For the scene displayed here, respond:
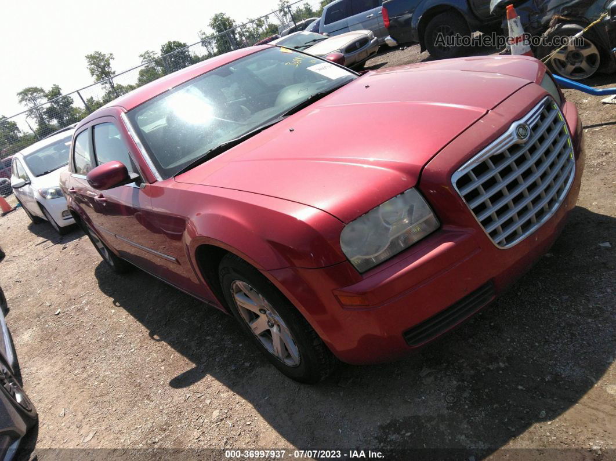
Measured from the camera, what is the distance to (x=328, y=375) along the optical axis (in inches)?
99.3

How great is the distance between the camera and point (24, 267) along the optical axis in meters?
7.76

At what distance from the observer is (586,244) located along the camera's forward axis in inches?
114

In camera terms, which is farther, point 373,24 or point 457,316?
point 373,24

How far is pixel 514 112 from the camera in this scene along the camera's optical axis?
7.43 feet

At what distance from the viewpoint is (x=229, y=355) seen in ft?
10.9

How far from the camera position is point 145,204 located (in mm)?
3172

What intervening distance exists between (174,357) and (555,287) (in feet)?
8.47

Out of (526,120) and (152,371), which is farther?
(152,371)

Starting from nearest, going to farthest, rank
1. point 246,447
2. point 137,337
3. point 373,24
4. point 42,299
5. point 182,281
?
point 246,447, point 182,281, point 137,337, point 42,299, point 373,24

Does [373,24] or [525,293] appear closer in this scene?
[525,293]

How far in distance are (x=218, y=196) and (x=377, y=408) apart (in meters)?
1.32

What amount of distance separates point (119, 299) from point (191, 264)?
8.32 feet

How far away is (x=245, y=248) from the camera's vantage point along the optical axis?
224cm

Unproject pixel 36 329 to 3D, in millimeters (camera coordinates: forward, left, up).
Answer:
(5137, 2848, -1036)

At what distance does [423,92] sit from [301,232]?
121cm

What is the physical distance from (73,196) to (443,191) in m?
4.31

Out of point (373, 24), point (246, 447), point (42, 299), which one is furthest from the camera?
point (373, 24)

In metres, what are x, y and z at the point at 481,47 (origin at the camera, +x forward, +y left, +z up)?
(8.58, -3.04, 3.21)

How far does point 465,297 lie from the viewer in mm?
2123

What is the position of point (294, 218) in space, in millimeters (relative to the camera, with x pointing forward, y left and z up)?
(2014, 54, 48)

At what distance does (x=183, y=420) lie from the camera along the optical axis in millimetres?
2895

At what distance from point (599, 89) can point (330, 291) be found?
3.72 metres
